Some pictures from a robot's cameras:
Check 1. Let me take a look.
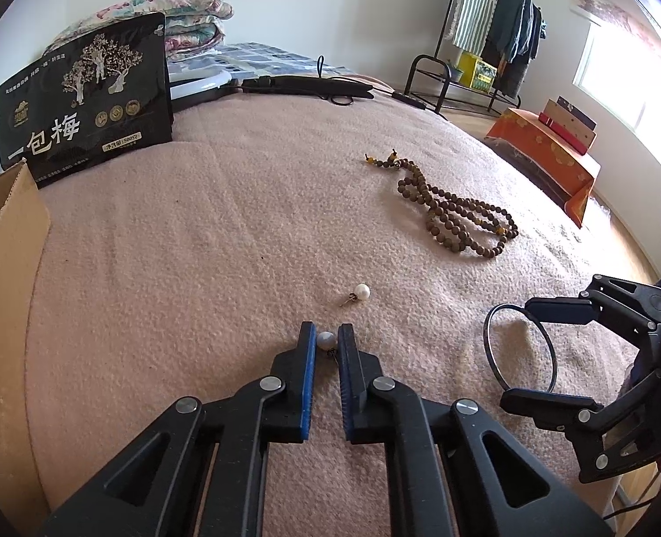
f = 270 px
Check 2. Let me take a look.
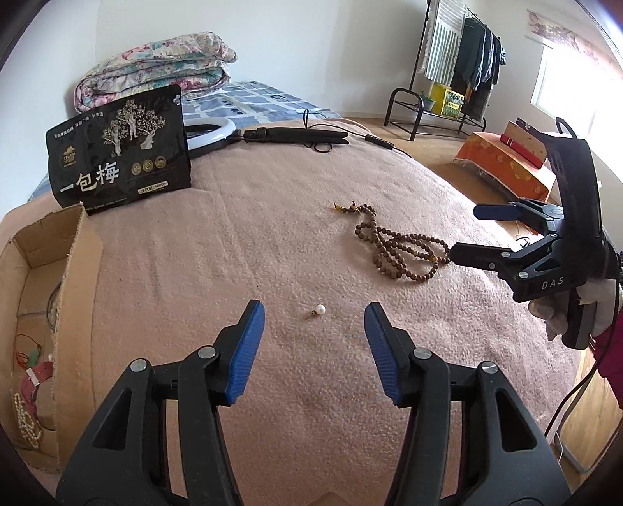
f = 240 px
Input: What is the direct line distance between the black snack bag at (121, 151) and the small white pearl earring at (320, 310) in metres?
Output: ~0.323 m
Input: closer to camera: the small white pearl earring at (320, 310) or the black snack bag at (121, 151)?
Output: The closer one is the small white pearl earring.
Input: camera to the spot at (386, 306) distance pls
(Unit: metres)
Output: Close to 0.209 m.
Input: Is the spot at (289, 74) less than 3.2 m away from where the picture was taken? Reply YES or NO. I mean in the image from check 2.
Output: YES.
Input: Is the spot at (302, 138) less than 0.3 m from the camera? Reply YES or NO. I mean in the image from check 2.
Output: NO.
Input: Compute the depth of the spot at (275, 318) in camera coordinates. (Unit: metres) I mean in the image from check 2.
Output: 0.189 m or so.
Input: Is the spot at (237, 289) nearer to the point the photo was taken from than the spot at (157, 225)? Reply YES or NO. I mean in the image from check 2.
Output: YES.
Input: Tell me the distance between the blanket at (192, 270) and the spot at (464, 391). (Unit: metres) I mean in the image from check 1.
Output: ~0.162 m
